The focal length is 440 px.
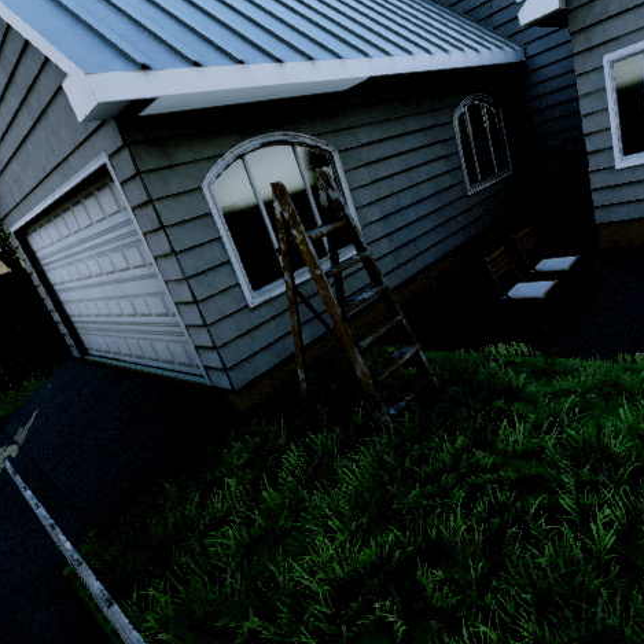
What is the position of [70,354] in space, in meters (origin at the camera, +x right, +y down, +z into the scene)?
(-5.76, 0.74, 10.80)

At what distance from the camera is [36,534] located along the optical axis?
4.54 m

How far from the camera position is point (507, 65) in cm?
810

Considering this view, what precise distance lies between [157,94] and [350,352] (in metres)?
2.59

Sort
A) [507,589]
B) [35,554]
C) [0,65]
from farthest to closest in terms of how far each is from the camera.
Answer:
[0,65] > [35,554] > [507,589]

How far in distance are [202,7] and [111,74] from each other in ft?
6.73

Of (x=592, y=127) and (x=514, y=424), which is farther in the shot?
(x=592, y=127)

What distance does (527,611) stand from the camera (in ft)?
6.89

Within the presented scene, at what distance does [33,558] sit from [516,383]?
180 inches

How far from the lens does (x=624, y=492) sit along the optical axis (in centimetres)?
246

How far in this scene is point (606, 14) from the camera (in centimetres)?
493

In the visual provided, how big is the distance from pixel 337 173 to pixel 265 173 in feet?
3.53

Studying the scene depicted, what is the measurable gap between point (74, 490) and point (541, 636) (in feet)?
15.3

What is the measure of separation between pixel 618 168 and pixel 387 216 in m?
3.14

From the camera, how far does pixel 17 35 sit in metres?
4.54

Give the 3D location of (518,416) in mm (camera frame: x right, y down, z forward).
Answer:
(1589, 757, 3415)

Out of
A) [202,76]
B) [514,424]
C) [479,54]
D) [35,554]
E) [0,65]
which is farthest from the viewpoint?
[479,54]

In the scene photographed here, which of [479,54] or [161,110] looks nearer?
[161,110]

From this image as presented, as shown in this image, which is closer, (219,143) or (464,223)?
(219,143)

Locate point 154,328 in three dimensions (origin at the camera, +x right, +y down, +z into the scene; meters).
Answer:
(-2.11, 0.08, 5.85)

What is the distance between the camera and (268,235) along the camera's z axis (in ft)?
16.3

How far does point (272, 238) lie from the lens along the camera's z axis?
16.4 ft

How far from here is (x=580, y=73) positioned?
5368 millimetres
